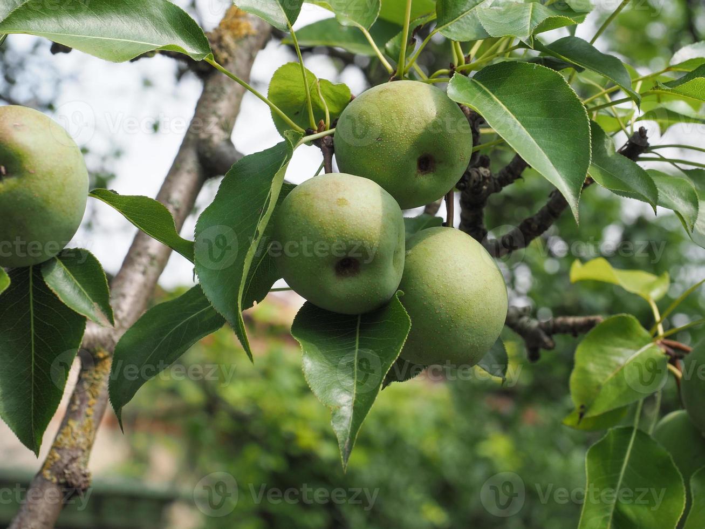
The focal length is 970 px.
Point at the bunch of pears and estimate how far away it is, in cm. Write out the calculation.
Position in the image: (371, 226)
Endpoints: (358, 97), (434, 361)
Size in the image = sqrt((434 - 358)^2 + (361 - 97)^2) = 275 px
Physical size: about 12.4 cm
Depth = focal length * physical size / size in the image = 970 * 12.4 / 275 = 43.7 cm
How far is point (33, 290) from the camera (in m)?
0.478
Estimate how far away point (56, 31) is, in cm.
43.0
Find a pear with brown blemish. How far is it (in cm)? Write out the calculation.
Position in the image: (404, 140)
Endpoints: (339, 119), (468, 161)
Size in the image = sqrt((468 - 339)^2 + (161 - 119)^2) = 136 px
Physical size: about 6.2 cm
Depth = focal length * physical size / size in the image = 970 * 6.2 / 136 = 44.2 cm
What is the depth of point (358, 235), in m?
0.413
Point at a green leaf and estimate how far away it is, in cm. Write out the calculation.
Position in the image: (239, 229)
Endpoints: (216, 309), (285, 133)
Size in the image = sqrt((285 - 216)^2 + (309 - 133)^2) = 189 px
Physical size: about 8.3 cm
Depth = focal length * physical size / size in the image = 970 * 8.3 / 189 = 42.6 cm
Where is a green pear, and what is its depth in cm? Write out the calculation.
Position in the image: (451, 298)
Endpoints: (445, 228), (457, 365)
Size in the image = sqrt((457 - 445)^2 + (365 - 228)^2) = 138 px
Physical size: about 6.3 cm
Depth = focal length * physical size / size in the image = 970 * 6.3 / 138 = 44.3 cm
